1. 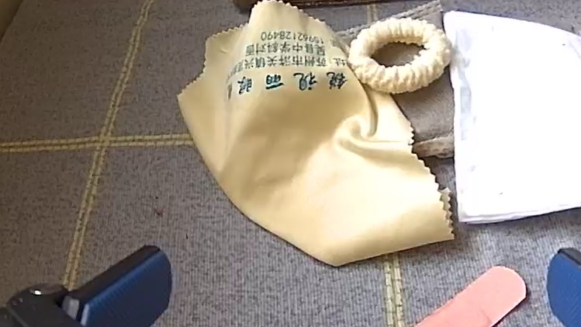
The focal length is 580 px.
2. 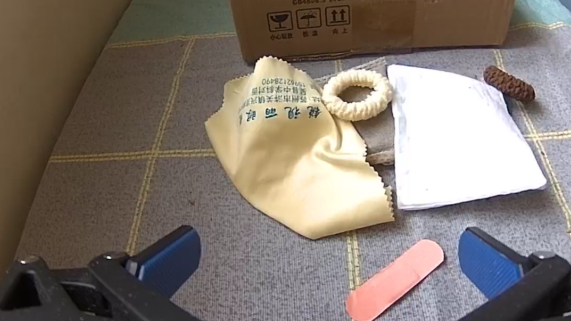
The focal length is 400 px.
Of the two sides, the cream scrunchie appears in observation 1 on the right.
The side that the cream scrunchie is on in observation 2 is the right.
